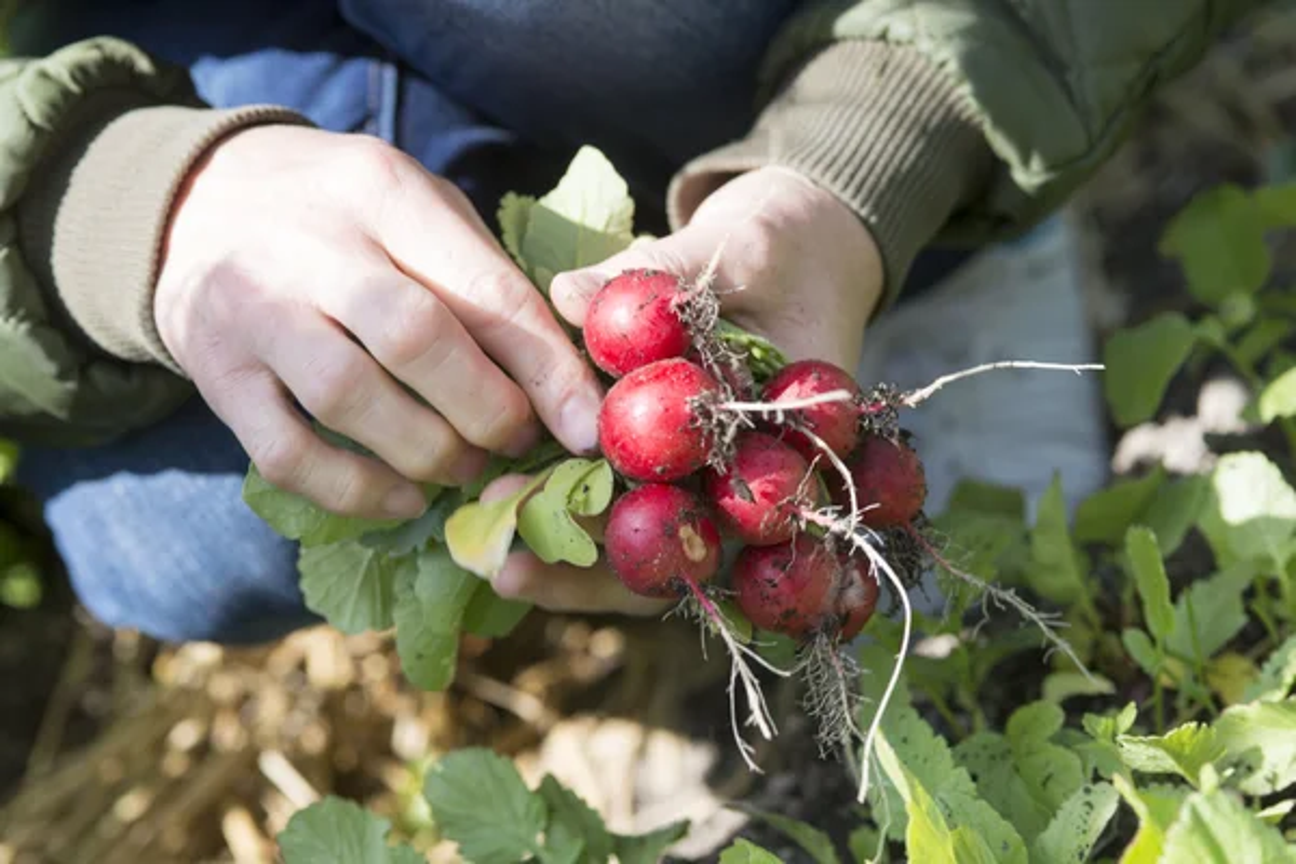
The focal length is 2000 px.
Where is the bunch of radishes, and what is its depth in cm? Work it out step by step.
Position in the image: (761, 489)
Edge pixels: (605, 286), (899, 670)
Apparent size = √((899 − 605)² + (670 − 286)²) = 484 px
Real size ≈ 11.5 cm
Distance = focal length × real size / apparent size = 2000 × 11.5 / 484 = 47.5 cm
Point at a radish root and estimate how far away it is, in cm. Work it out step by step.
Position in the image: (990, 368)
Edge pixels: (901, 396), (1100, 363)
Apparent size = √((1100 − 901)² + (396 − 363)²) = 202 px
Real size ≈ 4.9 cm
Distance = focal length × real size / apparent size = 2000 × 4.9 / 202 = 48.5 cm
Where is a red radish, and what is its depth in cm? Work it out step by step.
Position in the image: (657, 422)
Edge pixels: (627, 476), (687, 361)
Apparent size = √((687 − 627)² + (476 − 361)²) = 130 px
Real size ≈ 3.0 cm
Distance = focal length × real size / apparent size = 2000 × 3.0 / 130 = 46.2 cm
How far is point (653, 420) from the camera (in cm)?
46.1
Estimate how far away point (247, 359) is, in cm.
49.8
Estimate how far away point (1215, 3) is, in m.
0.639
